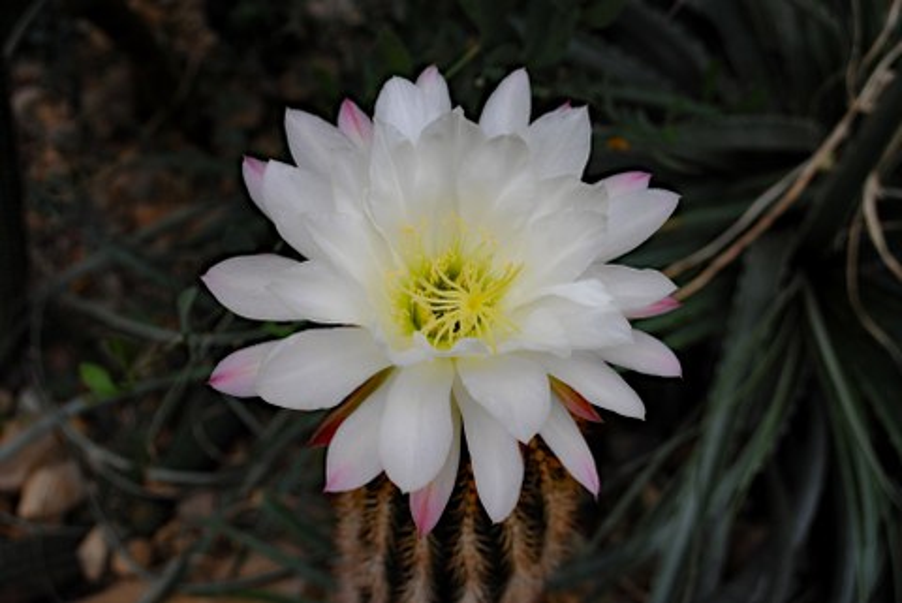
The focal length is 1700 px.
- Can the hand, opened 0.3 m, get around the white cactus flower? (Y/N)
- Y
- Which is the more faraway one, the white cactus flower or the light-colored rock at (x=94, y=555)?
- The light-colored rock
